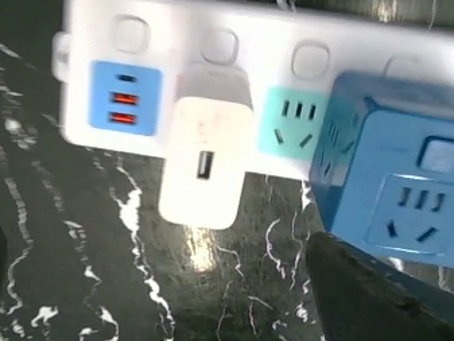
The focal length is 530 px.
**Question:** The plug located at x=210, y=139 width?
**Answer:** 31 millimetres

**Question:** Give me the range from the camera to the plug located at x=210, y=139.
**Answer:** 202 millimetres

